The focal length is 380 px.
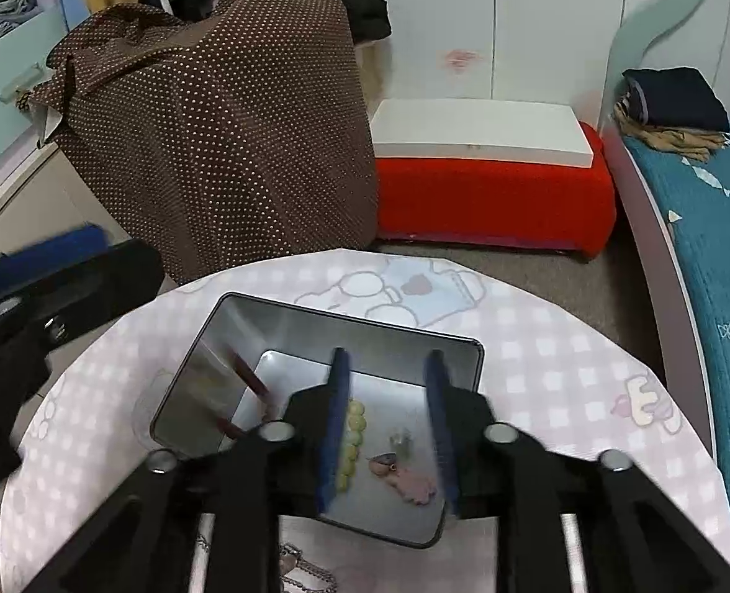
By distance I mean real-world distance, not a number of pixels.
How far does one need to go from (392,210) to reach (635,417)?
3.140 feet

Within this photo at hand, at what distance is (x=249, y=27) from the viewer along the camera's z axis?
48.7cm

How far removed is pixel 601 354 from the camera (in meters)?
0.212

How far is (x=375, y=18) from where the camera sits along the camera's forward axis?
0.813m

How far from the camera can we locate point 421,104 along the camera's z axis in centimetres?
108.2

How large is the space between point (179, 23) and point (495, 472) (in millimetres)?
1102

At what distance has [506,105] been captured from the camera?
101.8 centimetres

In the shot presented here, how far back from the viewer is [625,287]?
3.233 feet

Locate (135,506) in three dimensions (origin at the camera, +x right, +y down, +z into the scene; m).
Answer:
(-0.044, 0.041, 0.055)

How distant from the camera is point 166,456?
0.069 meters

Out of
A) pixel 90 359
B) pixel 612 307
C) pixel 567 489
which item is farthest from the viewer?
pixel 612 307

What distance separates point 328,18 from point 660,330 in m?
0.942

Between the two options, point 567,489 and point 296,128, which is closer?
point 567,489

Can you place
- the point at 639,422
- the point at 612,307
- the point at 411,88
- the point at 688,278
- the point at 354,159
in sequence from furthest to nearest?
1. the point at 411,88
2. the point at 612,307
3. the point at 354,159
4. the point at 688,278
5. the point at 639,422

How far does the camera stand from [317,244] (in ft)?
2.529

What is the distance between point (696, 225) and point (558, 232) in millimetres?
450

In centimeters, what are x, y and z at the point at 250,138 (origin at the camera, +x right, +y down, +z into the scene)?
(-17.4, -23.3, 52.2)

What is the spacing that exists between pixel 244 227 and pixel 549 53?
0.994 m

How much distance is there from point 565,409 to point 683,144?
3.166 ft

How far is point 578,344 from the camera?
221mm

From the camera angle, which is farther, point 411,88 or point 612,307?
point 411,88

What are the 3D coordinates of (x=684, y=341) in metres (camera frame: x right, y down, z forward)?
(0.577, 0.097, 0.516)

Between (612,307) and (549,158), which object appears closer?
(549,158)
